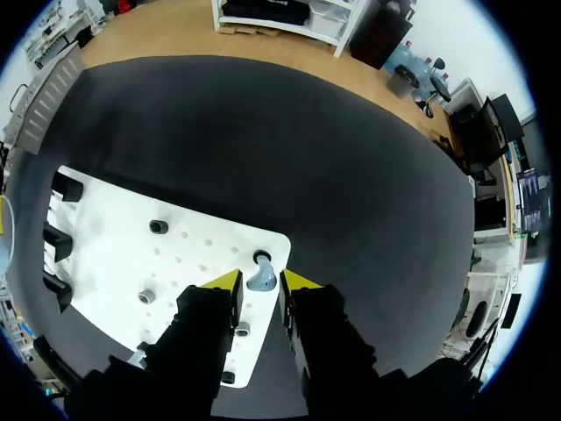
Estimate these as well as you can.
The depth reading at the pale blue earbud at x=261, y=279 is 3.7 inches.
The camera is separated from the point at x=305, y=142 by 6.3 inches.
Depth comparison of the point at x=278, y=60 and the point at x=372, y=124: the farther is the point at x=278, y=60.
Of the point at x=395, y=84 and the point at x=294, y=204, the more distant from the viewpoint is the point at x=395, y=84.
